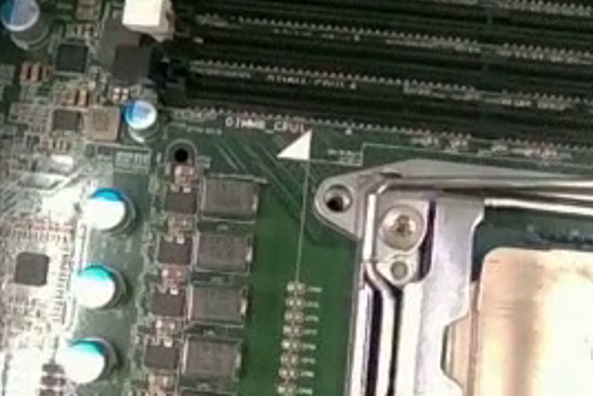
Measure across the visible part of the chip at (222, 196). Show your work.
Real size ≈ 1.1 cm
Edges: (200, 196), (257, 196)
Apparent size = 257 - 200 = 57 px
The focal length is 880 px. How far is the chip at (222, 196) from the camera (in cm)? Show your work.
Distance from the camera = focal length · real size / apparent size = 880 · 1.1 / 57 = 17.0 cm
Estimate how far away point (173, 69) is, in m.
0.167
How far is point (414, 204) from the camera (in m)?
0.170
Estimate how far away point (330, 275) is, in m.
0.172
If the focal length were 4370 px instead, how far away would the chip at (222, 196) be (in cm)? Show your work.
Distance from the camera = focal length · real size / apparent size = 4370 · 1.1 / 57 = 84.3 cm
